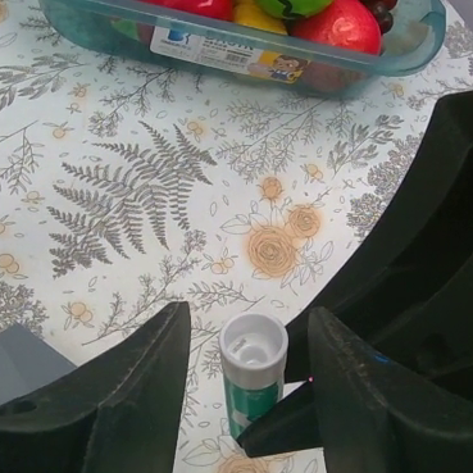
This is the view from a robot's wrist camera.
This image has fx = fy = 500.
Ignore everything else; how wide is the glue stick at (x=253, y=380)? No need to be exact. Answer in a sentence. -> I'd estimate 2 centimetres.
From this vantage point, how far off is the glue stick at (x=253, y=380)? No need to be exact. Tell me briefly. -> Approximately 14 centimetres.
